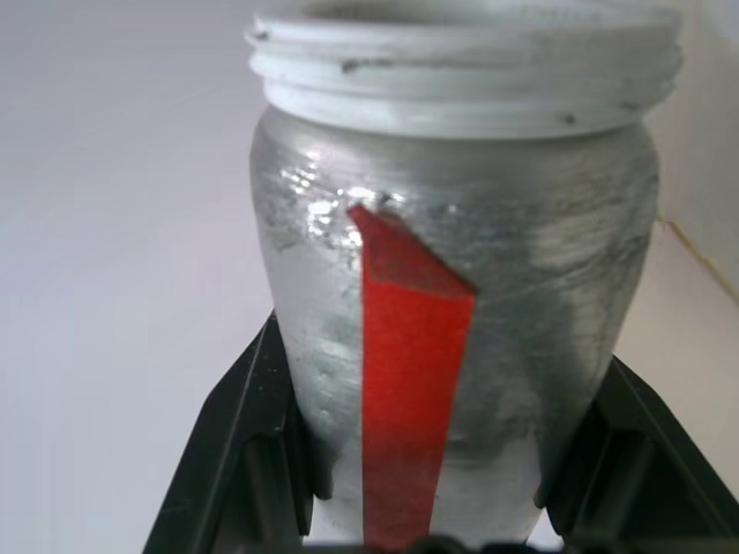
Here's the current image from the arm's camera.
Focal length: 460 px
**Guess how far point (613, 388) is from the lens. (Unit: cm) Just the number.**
6.7

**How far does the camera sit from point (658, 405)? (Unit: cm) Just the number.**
6.6

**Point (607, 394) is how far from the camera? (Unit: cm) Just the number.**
6.6

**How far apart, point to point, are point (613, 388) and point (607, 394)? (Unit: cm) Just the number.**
0.2

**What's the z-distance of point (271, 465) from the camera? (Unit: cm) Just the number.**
6.2

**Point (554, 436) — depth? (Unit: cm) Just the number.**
6.3

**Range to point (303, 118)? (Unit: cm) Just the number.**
5.5

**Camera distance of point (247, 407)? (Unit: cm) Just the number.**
6.3

